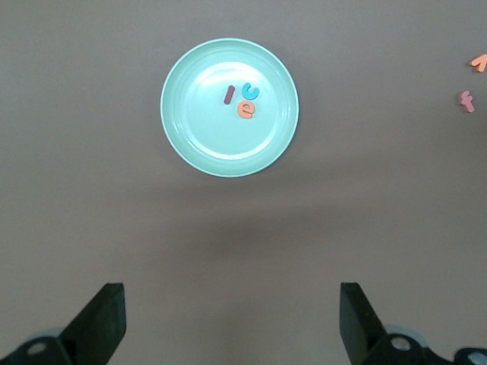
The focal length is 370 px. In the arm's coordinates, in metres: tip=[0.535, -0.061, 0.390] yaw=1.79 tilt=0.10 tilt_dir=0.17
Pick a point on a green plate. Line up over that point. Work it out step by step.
Green plate: pixel (202, 124)
Going straight down, the gripper lands at: (251, 147)
Error right in the picture ≈ -0.070 m
Error up in the picture ≈ 0.035 m
Picture right, in the arm's axes = (cos(yaw), sin(yaw)) = (cos(1.79), sin(1.79)) = (-0.217, 0.976)
Picture up, in the arm's axes = (-sin(yaw), cos(yaw)) = (-0.976, -0.217)
Move = error right × picture right + error up × picture up = -0.070 × (-0.217, 0.976) + 0.035 × (-0.976, -0.217) = (-0.019, -0.076) m
Goal = tip + move = (0.535, -0.061) + (-0.019, -0.076) = (0.516, -0.137) m
Length of the move = √((-0.019)² + (-0.076)²) = 0.078 m
Lined up before moving (within 0.02 m)? 0.078 ≥ 0.02, so no
